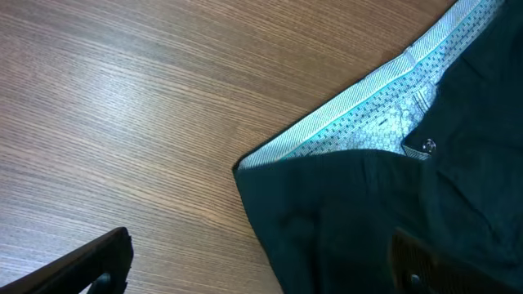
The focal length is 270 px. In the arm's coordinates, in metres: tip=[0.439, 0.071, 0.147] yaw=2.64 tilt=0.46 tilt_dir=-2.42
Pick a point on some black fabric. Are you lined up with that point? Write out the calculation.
Black fabric: pixel (329, 201)
Going straight down, the gripper lands at: (232, 178)
Offset right in the picture ~ 0.097 m
Offset up in the picture ~ -0.023 m
Picture right, in the arm's axes = (cos(yaw), sin(yaw)) = (cos(2.64), sin(2.64)) = (-0.877, 0.481)
Picture up, in the arm's axes = (-sin(yaw), cos(yaw)) = (-0.481, -0.877)
Move = offset right * picture right + offset up * picture up = 0.097 * (-0.877, 0.481) + (-0.023) * (-0.481, -0.877) = (-0.074, 0.067) m
Target = tip + move = (0.439, 0.071) + (-0.074, 0.067) = (0.365, 0.138) m
Distance to move = sqrt((-0.074)**2 + 0.067**2) = 0.100 m
Lined up (within 0.02 m)? 0.100 >= 0.02, so no
